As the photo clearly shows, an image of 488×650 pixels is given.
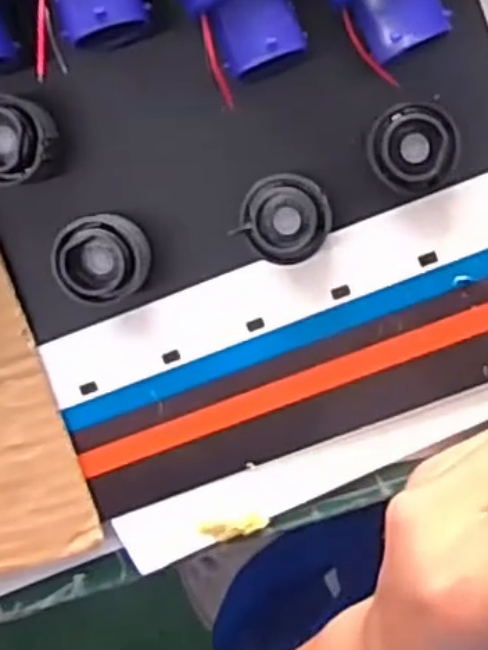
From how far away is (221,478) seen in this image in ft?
1.046

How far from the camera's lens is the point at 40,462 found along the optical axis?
32.4 cm

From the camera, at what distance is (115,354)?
0.316 metres

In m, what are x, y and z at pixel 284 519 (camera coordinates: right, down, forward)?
(0.016, 0.073, 0.322)

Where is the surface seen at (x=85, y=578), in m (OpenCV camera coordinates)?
(-0.060, 0.097, 0.338)

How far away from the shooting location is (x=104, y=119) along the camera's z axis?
306mm

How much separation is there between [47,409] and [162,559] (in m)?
0.071

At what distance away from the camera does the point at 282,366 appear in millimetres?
312

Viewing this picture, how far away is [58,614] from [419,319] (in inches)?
41.28

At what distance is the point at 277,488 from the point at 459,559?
4.41 inches

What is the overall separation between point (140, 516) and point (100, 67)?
0.534 feet

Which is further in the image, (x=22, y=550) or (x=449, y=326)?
(x=22, y=550)

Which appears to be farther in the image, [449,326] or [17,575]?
[17,575]

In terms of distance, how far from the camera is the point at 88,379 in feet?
1.048

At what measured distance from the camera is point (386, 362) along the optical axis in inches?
12.01

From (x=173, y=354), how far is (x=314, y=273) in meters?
0.059

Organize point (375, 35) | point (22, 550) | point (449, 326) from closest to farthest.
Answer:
point (375, 35) < point (449, 326) < point (22, 550)

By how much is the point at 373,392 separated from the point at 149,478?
9.0 centimetres

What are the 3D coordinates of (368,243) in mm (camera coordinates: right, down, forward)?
(44, -29, 299)

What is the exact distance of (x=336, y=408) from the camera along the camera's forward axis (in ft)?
1.026

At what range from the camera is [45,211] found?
0.309m

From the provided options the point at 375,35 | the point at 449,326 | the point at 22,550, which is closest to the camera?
the point at 375,35
